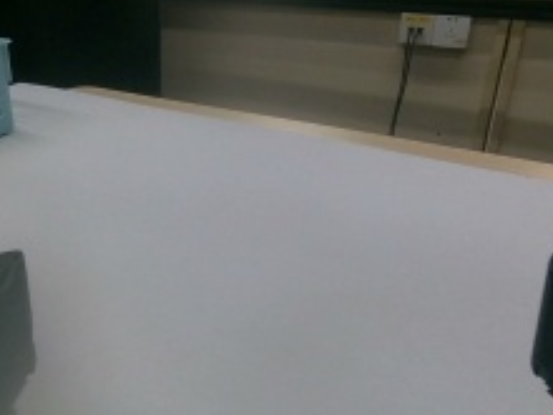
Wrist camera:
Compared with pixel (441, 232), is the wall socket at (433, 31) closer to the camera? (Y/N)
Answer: N
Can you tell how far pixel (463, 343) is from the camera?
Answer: 0.246 m
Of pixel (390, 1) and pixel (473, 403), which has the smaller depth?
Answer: Pixel (473, 403)
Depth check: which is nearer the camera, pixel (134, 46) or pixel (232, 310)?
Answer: Pixel (232, 310)
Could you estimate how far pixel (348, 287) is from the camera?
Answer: 0.283 m
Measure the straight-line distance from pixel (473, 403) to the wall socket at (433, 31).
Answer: 1.366 m
